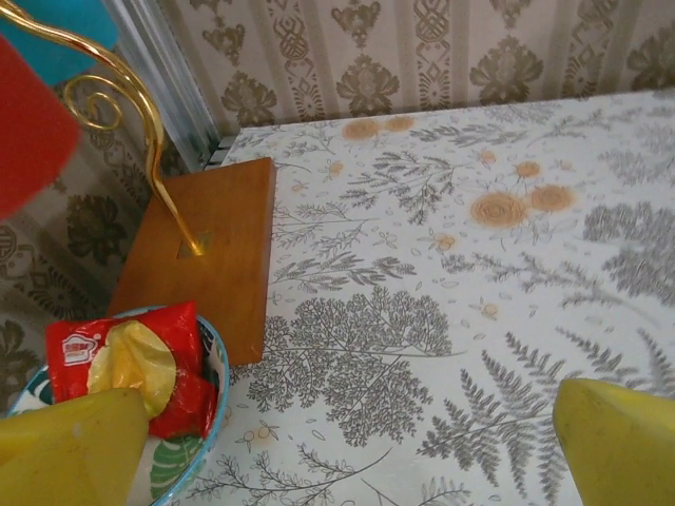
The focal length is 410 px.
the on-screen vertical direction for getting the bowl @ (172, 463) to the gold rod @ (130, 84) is up
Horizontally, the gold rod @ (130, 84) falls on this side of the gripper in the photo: left
